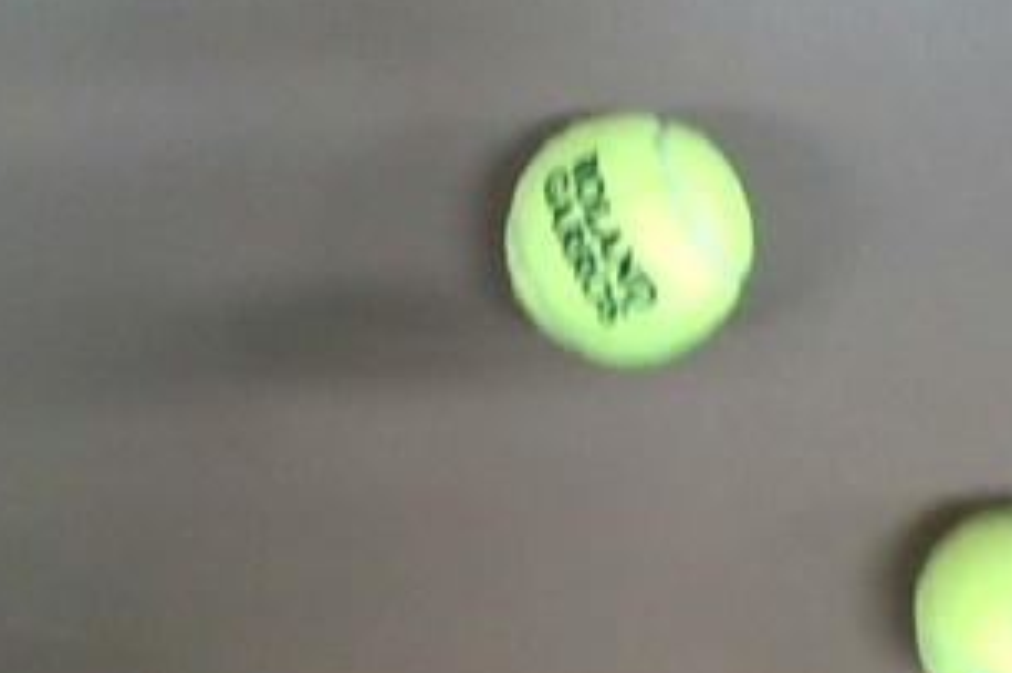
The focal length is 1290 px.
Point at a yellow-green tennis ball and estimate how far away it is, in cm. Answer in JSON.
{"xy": [628, 220], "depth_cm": 33.0}
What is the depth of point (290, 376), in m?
0.40
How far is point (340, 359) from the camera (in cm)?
39.6
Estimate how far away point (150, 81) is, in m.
0.37
